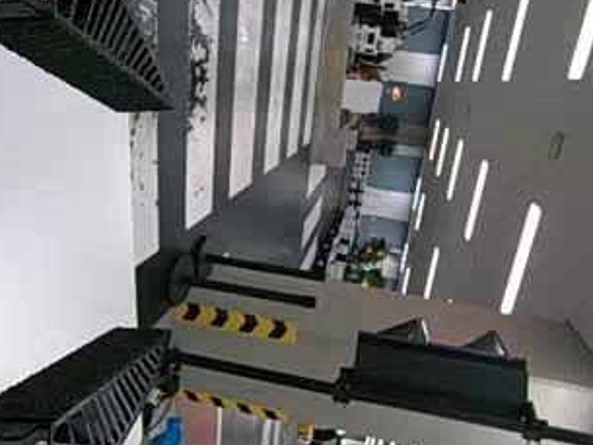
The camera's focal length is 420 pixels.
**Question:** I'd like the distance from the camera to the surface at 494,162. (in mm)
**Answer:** 5630 mm.

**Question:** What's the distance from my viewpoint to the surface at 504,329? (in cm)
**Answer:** 281.7 cm.

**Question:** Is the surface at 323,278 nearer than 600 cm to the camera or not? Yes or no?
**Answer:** Yes.

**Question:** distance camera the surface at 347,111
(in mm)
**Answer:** 9380 mm.

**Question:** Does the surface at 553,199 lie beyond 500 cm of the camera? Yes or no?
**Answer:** No.

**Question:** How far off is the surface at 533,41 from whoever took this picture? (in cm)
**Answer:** 480.8 cm.

